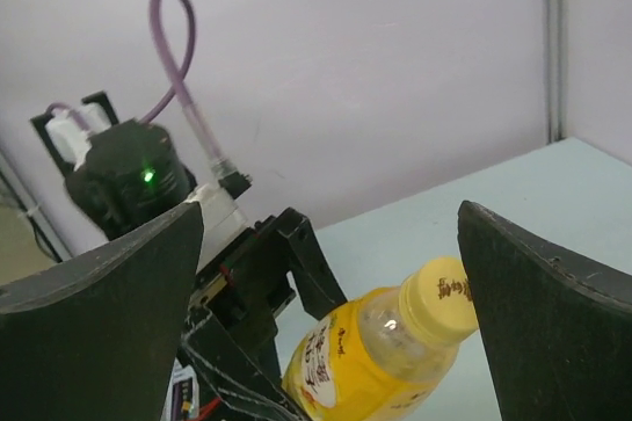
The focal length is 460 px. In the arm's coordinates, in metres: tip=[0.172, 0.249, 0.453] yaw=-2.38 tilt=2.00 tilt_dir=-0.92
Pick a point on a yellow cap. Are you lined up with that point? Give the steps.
Yellow cap: at (436, 307)
Spot straight below the gripper: below the image
Offset right in the image: about 0.030 m
Offset up in the image: about 0.018 m
Image right, in the arm's axes = (cos(yaw), sin(yaw)) = (cos(-2.38), sin(-2.38)) = (-0.724, -0.690)
Image up, in the arm's axes = (-sin(yaw), cos(yaw)) = (0.690, -0.724)
Move = offset right * image right + offset up * image up = 0.030 * (-0.724, -0.690) + 0.018 * (0.690, -0.724) = (-0.009, -0.034) m
New position = tip + move = (0.172, 0.249) + (-0.009, -0.034) = (0.163, 0.215) m
Length of the move = sqrt((-0.009)^2 + (-0.034)^2) = 0.035 m
Lined up (within 0.02 m)? 0.035 >= 0.02, so no
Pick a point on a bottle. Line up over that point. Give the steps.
Bottle: at (371, 361)
Spot straight below the gripper: below the image
Offset right in the image: about -0.004 m
Offset up in the image: about 0.026 m
Image right, in the arm's axes = (cos(yaw), sin(yaw)) = (cos(-2.38), sin(-2.38)) = (-0.724, -0.690)
Image up, in the arm's axes = (-sin(yaw), cos(yaw)) = (0.690, -0.724)
Move = offset right * image right + offset up * image up = -0.004 * (-0.724, -0.690) + 0.026 * (0.690, -0.724) = (0.021, -0.016) m
New position = tip + move = (0.172, 0.249) + (0.021, -0.016) = (0.193, 0.233) m
Length of the move = sqrt(0.021^2 + (-0.016)^2) = 0.026 m
Lined up before moving (within 0.02 m)? 0.026 >= 0.02, so no
